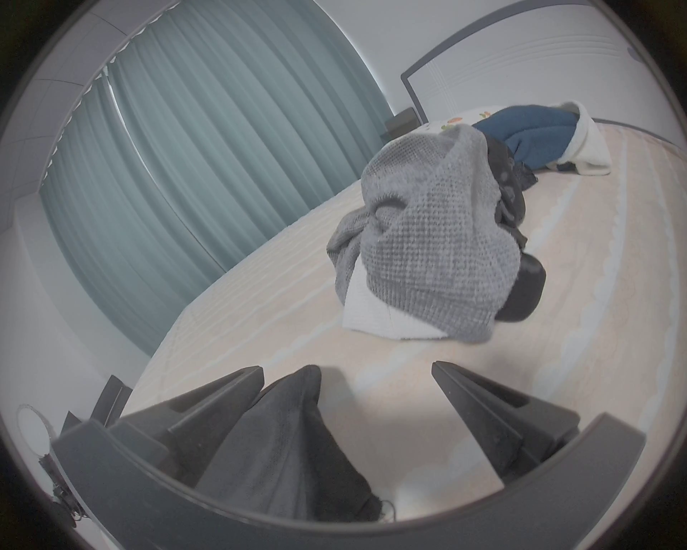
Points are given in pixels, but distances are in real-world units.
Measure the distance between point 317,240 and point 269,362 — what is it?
12.31 inches

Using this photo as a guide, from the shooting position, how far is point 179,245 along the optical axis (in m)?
1.081

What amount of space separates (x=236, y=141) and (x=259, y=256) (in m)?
0.875

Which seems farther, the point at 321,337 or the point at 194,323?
the point at 194,323

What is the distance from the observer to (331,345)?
16.7 centimetres

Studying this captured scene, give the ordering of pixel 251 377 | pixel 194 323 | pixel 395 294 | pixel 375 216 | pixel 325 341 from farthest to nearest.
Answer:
1. pixel 194 323
2. pixel 325 341
3. pixel 375 216
4. pixel 395 294
5. pixel 251 377

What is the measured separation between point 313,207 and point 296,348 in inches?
47.82

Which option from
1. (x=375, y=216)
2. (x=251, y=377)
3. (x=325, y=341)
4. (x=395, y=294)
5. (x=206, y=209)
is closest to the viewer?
(x=251, y=377)

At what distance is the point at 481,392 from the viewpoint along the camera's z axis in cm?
5.3

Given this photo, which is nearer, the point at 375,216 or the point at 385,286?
the point at 385,286

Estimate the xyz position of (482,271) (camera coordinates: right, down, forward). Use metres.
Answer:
(0.066, -0.002, 0.076)

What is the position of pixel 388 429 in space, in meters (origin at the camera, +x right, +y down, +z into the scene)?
(0.027, 0.092, 0.090)

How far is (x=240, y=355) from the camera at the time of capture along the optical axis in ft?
0.756

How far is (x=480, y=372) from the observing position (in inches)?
3.44

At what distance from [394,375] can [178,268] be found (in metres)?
1.672

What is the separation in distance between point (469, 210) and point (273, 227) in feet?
4.320

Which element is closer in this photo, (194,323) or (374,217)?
(374,217)

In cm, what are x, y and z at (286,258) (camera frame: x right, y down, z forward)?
(-14.9, -4.4, 46.8)

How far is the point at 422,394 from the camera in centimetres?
9.7

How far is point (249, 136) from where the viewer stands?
3.104 ft

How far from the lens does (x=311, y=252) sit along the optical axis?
1.301ft

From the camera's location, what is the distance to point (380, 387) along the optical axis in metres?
0.114

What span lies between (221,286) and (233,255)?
2.020 ft
